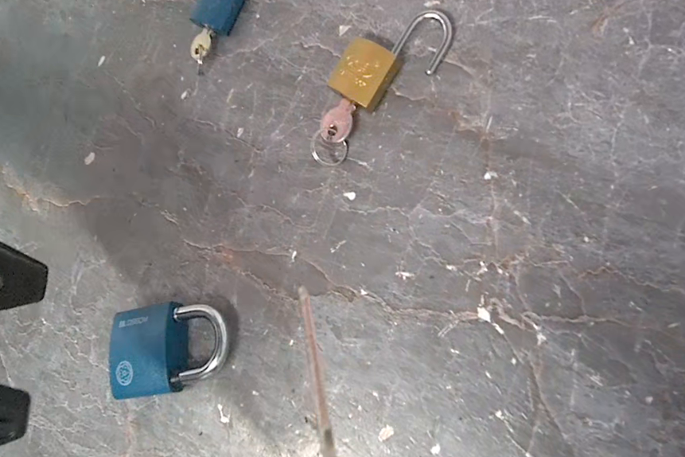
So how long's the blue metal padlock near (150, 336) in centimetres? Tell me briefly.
around 5.5 centimetres
